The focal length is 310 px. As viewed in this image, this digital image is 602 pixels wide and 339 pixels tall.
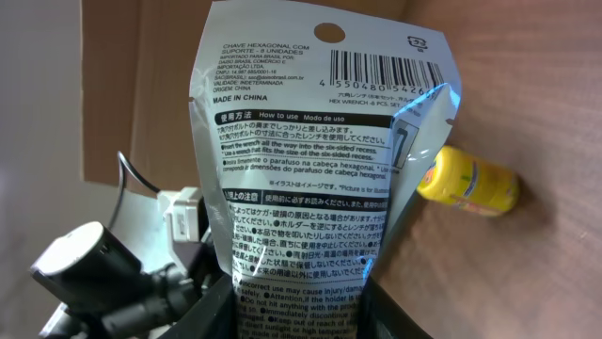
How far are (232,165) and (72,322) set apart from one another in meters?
0.326

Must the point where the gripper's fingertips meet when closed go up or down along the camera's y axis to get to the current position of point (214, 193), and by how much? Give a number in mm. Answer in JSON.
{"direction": "up", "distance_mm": 28}

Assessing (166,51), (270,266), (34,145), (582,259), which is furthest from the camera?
(34,145)

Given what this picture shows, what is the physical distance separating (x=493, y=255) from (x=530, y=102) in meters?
0.167

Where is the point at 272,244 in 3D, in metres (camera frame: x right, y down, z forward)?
(-0.006, 0.019, 0.076)

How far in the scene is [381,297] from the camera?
72mm

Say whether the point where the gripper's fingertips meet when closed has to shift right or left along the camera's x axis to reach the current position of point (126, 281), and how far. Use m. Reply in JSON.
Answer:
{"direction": "left", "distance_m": 0.161}

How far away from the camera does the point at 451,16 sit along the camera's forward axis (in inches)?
20.38

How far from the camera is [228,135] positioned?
82 millimetres

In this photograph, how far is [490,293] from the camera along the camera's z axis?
302 millimetres

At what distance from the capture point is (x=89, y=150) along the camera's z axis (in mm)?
898

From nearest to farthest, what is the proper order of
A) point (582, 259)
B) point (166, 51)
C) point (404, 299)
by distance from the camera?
1. point (582, 259)
2. point (404, 299)
3. point (166, 51)

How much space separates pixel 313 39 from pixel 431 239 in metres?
0.390

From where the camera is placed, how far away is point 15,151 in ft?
6.454

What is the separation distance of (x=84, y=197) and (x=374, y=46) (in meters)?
2.504

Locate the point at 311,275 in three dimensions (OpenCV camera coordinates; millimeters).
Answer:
(3, 26, 76)

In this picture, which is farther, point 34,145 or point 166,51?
point 34,145

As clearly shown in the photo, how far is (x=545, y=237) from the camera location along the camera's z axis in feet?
0.878

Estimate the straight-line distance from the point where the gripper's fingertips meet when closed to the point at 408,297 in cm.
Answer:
38.6

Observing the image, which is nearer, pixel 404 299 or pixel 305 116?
pixel 305 116

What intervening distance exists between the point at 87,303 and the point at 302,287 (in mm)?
286

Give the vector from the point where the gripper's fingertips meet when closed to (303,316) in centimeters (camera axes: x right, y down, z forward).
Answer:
(0.2, 0.2, -1.8)

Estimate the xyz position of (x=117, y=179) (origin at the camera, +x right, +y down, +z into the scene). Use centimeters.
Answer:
(-56.3, 3.3, 94.4)

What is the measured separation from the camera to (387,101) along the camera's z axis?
0.265ft

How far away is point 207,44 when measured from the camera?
0.089 m

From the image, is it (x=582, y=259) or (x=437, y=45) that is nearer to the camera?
(x=437, y=45)

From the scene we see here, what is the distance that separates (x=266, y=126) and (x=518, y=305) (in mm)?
314
